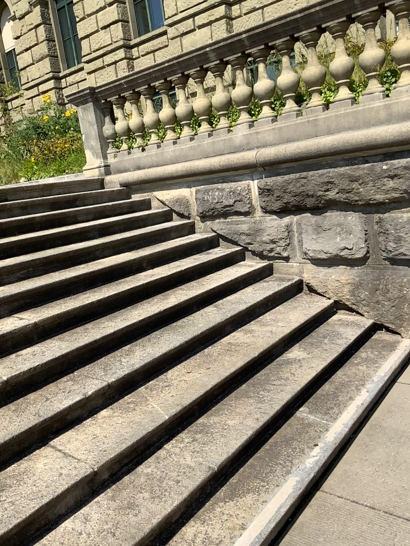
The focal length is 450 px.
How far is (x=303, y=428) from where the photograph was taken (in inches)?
101

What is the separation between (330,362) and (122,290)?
1638 mm

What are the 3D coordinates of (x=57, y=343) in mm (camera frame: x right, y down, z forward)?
(-895, 468, 2781)

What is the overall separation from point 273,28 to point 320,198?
1591mm

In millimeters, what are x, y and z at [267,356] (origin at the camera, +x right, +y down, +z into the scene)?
(445, 632, 3217)

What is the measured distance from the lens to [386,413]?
2.85 m

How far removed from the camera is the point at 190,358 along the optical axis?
299cm

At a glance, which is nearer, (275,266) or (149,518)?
(149,518)

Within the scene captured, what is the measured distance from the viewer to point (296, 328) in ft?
11.7

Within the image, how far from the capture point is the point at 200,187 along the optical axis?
4.62m

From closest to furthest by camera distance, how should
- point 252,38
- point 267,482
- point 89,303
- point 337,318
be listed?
point 267,482 < point 89,303 < point 337,318 < point 252,38

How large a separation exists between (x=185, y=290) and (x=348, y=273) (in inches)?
56.0

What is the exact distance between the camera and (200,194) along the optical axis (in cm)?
466

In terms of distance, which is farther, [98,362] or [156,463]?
[98,362]

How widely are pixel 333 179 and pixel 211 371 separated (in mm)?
1991

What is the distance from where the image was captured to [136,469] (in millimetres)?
2158

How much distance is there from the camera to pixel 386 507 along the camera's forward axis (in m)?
2.10

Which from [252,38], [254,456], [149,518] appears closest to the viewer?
[149,518]

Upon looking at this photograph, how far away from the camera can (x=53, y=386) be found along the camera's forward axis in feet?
8.12

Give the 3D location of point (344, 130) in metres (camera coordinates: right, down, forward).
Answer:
(1.16, -1.14, 3.77)

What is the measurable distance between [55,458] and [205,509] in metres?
0.71

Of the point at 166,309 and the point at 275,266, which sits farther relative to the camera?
the point at 275,266

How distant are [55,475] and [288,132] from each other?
11.0ft
